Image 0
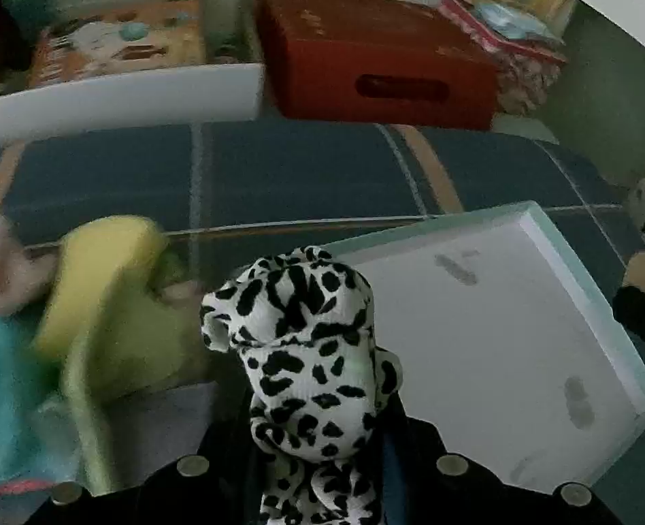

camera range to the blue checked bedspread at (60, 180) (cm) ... 32.5
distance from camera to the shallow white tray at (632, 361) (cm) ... 28.8
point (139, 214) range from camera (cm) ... 31.7
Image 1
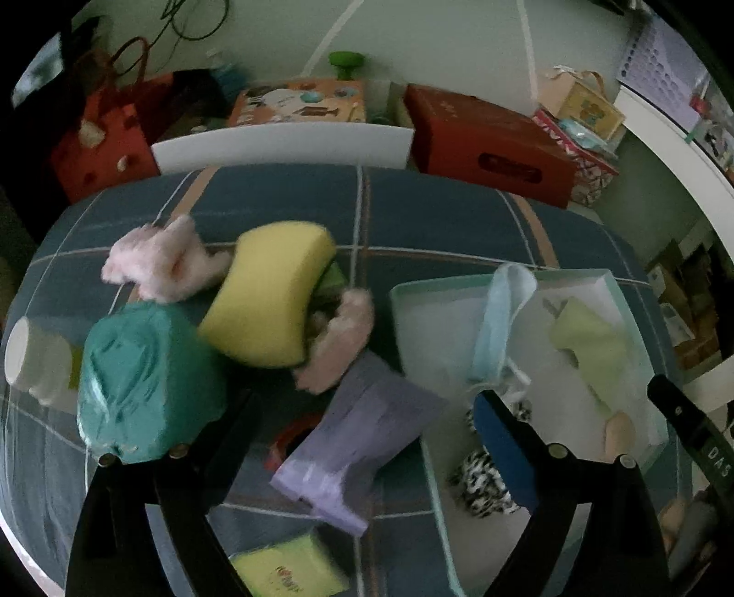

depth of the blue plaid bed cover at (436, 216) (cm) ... 29.1
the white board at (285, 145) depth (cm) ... 33.0
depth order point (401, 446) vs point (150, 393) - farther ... point (401, 446)
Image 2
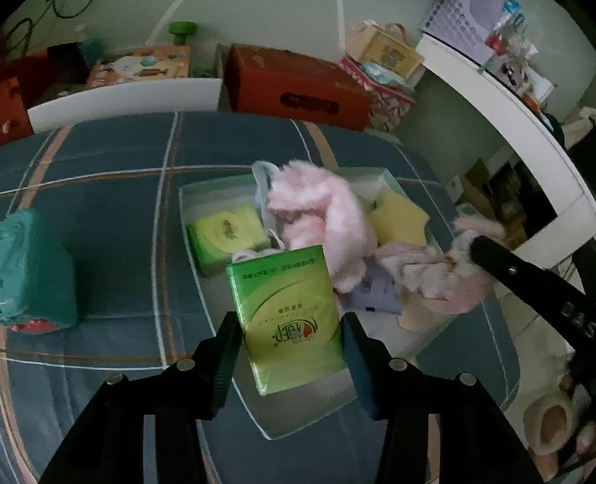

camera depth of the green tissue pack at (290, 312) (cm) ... 10.5
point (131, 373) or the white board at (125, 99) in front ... point (131, 373)
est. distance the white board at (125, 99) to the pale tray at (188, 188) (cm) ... 28.7
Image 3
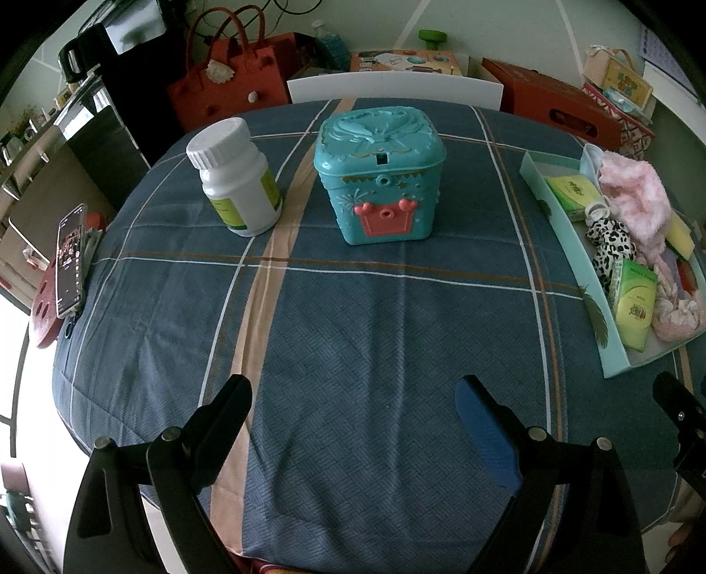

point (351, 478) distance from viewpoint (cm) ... 13.4
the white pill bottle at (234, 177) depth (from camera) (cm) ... 17.4
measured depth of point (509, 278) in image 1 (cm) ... 16.8
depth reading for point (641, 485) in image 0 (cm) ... 24.0
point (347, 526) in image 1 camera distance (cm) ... 12.2
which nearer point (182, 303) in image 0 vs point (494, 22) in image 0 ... point (182, 303) in image 0
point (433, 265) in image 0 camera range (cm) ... 33.3
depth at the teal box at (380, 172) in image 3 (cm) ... 14.0
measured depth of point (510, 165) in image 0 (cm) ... 45.5
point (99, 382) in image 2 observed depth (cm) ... 12.8
